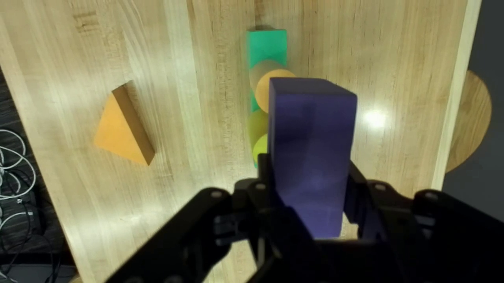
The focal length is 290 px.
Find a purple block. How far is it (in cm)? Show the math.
Location: (313, 157)
Edge pixels: (271, 157), (349, 160)
Span in pixels = sqrt((349 - 271)^2 + (160 - 157)^2) = 78 px
Actual span ≈ 3.9 cm
Depth = focal length * actual span / span in pixels = 290 * 3.9 / 78 = 14.5 cm
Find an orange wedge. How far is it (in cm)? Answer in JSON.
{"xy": [120, 132], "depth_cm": 35.5}
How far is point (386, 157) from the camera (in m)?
0.44
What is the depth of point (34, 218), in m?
1.44
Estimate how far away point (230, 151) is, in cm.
41.7
